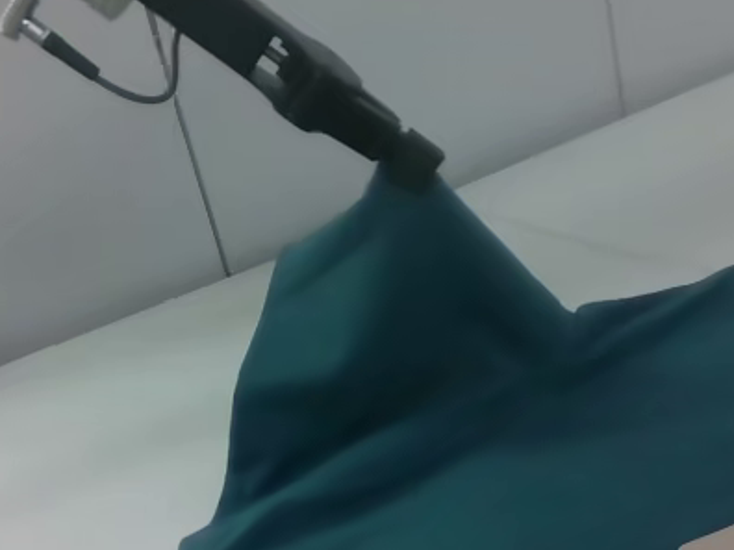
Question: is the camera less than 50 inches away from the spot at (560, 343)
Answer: yes

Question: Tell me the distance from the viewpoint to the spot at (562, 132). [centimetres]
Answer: It's about 100.3 centimetres away.

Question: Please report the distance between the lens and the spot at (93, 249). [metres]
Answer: I'd say 0.846 metres.

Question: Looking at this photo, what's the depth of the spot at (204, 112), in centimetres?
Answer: Approximately 86.0 centimetres.

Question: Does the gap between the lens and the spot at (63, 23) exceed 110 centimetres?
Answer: no

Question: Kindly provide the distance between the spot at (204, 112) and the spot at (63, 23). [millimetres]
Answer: approx 122 millimetres

